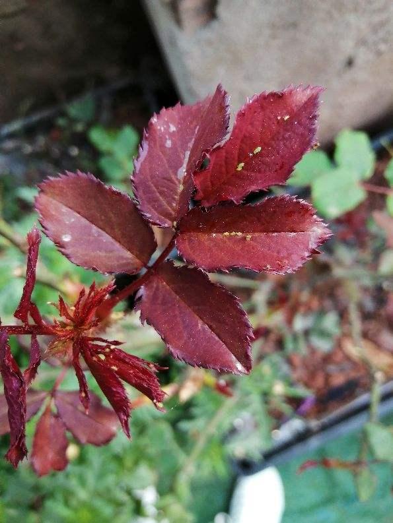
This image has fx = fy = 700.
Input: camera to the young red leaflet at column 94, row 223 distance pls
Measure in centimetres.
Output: 16.1 centimetres
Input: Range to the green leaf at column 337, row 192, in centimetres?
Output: 30.1 centimetres
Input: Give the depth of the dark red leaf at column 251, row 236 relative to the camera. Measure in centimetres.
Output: 15.0 centimetres
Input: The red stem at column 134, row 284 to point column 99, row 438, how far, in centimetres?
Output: 5.8 centimetres
